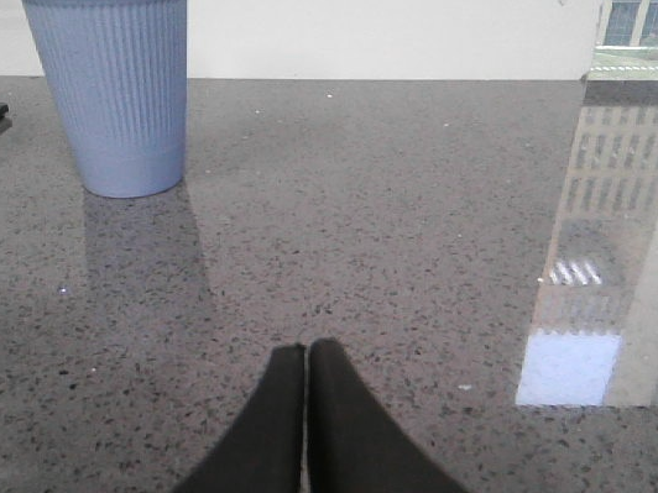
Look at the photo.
Operator: What's the range from the camera to the speckled grey countertop at (402, 223)? Report lengths in millimeters. If it isn't there, say None.
Robot: 314
